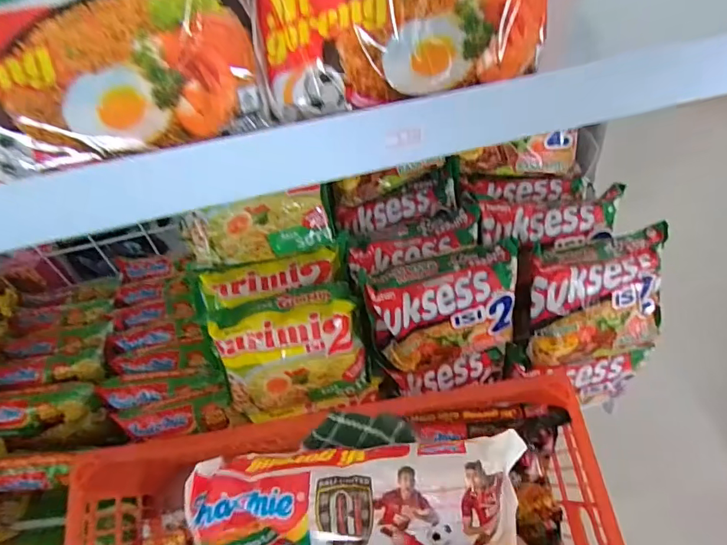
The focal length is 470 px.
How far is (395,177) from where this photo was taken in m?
0.492

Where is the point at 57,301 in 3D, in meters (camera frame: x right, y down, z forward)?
(-0.395, 0.038, 0.605)

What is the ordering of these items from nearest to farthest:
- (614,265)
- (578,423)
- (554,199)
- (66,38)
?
(66,38) → (578,423) → (614,265) → (554,199)

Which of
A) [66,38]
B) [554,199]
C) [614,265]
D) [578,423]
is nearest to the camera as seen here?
[66,38]

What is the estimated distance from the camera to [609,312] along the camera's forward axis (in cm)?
42.7

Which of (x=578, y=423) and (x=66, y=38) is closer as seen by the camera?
(x=66, y=38)

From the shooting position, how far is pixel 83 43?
0.174 metres

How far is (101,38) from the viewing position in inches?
6.91

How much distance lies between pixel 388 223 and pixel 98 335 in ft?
1.171

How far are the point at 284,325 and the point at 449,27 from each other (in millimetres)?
285

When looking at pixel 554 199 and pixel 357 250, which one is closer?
pixel 357 250

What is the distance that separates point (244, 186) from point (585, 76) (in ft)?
0.574

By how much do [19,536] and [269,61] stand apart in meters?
0.505

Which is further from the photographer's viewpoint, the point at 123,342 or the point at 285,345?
the point at 123,342

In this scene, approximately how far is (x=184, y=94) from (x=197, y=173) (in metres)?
0.032

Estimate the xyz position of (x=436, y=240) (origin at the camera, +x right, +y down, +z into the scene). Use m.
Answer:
(0.072, -0.032, 0.461)

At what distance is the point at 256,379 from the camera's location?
1.393ft

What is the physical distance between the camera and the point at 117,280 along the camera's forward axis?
1.997 feet

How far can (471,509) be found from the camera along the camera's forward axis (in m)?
0.174

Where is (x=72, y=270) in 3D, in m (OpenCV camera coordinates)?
(-0.433, -0.003, 0.696)

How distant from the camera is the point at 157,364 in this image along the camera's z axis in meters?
0.519

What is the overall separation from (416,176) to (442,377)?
8.31 inches

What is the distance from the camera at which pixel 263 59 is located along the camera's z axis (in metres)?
0.197
